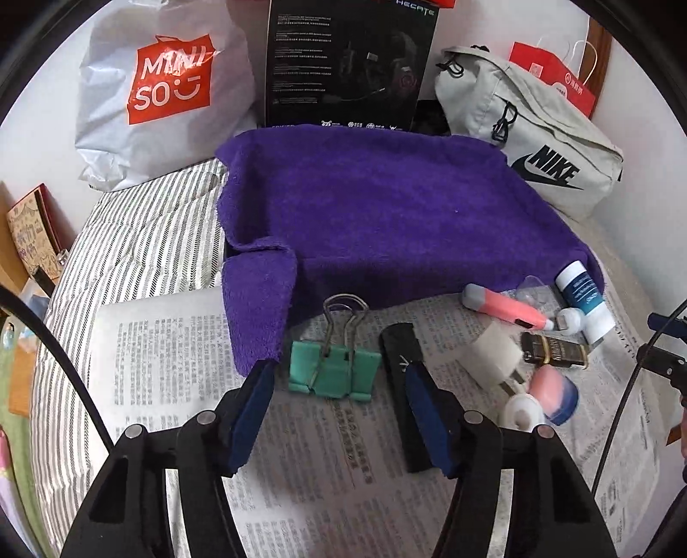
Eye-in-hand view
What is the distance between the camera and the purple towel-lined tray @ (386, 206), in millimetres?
About 216 millimetres

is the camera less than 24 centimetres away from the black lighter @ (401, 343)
Yes

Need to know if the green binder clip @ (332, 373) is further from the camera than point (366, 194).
No

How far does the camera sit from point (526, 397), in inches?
About 4.0 inches

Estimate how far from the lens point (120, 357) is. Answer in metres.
About 0.114 metres

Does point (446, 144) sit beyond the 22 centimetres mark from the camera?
Yes

